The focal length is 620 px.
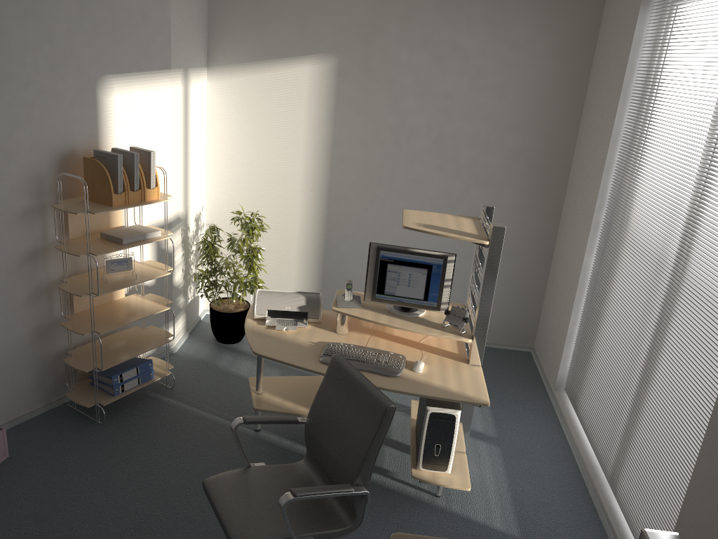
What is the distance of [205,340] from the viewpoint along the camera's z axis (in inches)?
203

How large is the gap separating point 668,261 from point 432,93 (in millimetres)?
2377

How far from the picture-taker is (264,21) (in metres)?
4.84

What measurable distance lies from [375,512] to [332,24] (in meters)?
3.53

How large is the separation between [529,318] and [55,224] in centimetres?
381

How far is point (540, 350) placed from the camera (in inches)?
210

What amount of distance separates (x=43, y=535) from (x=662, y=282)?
3.41m

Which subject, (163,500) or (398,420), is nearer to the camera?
(163,500)

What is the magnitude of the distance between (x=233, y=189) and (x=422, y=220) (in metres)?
2.22

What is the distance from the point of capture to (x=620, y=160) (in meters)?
4.16

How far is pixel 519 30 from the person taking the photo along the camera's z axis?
4721 mm

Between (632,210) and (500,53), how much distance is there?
5.66 ft

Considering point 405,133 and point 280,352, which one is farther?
point 405,133

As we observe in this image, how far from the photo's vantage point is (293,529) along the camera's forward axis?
2507 mm

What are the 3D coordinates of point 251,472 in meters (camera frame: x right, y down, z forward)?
(-0.49, 0.92, 2.81)

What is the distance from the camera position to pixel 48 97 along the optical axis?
11.6 feet

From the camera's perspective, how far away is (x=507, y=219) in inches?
205

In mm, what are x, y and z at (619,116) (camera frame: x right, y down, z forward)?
(1722, -1013, 4110)

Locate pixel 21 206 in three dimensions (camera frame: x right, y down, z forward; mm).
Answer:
(-1933, -359, 3559)

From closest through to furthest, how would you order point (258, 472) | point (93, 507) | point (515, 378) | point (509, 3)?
point (258, 472), point (93, 507), point (509, 3), point (515, 378)

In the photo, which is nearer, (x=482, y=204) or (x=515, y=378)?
(x=482, y=204)

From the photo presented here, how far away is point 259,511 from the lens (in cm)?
257

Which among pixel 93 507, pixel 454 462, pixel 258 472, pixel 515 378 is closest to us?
pixel 258 472
